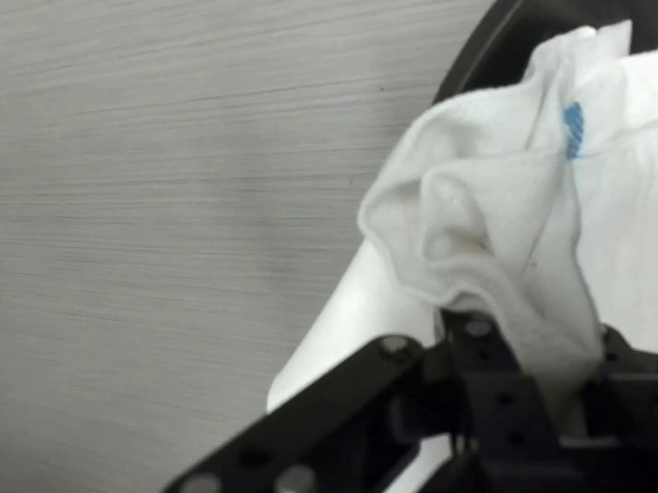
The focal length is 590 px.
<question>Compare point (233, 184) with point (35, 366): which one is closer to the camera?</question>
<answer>Point (233, 184).</answer>
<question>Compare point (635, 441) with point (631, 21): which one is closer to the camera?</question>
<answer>Point (635, 441).</answer>
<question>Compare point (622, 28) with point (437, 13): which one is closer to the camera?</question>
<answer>Point (622, 28).</answer>
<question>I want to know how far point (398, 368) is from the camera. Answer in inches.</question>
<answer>About 4.4 in.</answer>
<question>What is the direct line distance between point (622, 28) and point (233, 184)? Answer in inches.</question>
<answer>About 7.9 in.</answer>
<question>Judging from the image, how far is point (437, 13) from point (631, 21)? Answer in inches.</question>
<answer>About 2.9 in.</answer>
